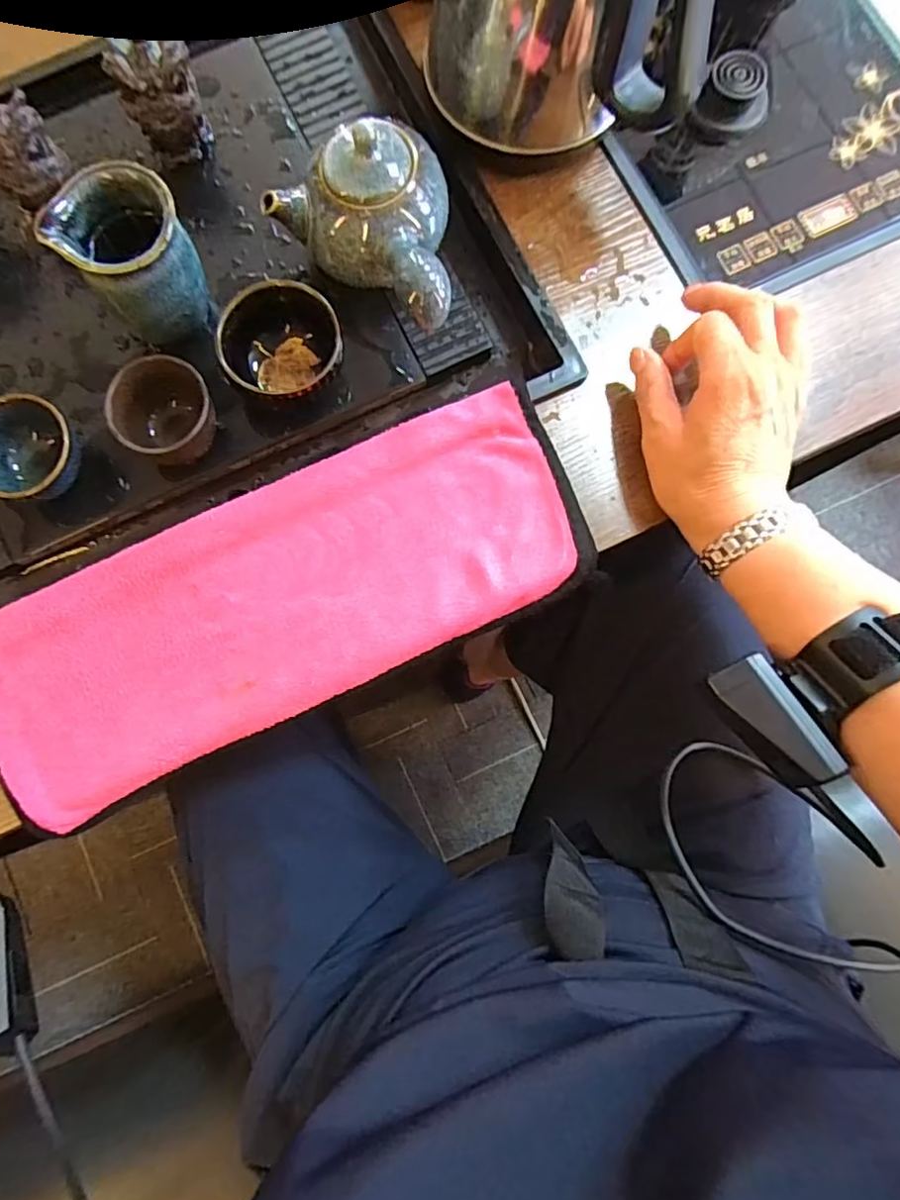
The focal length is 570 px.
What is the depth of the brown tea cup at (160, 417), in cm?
35.0
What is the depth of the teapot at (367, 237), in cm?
34.5
